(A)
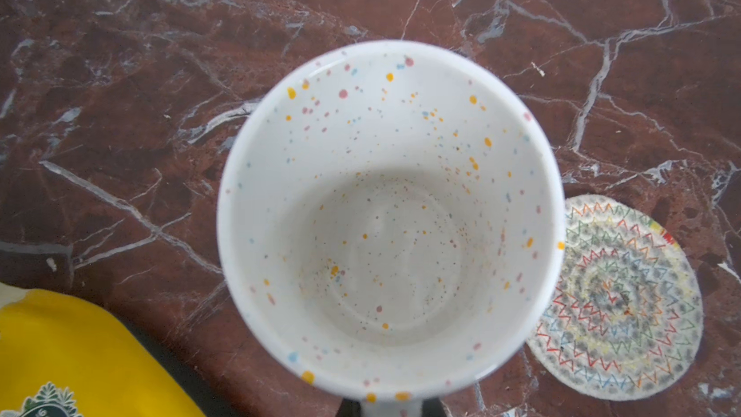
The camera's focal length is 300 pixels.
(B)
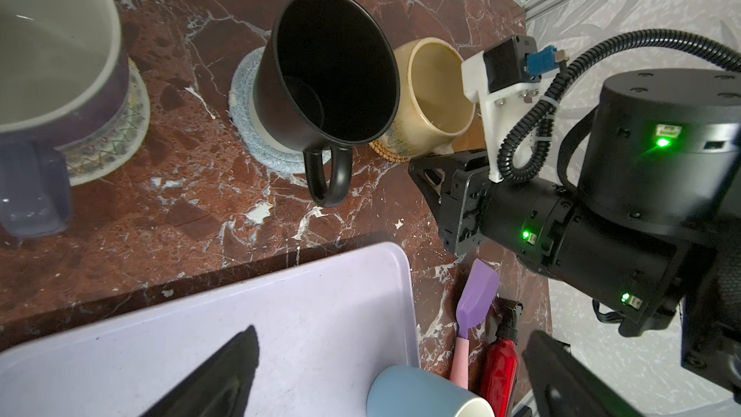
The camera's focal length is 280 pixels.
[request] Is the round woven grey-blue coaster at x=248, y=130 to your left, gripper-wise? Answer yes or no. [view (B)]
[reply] yes
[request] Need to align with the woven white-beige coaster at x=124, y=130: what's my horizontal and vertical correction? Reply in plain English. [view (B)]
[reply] Depth aside, aligning with the woven white-beige coaster at x=124, y=130 needs a move of 0.170 m to the left and 0.038 m up.
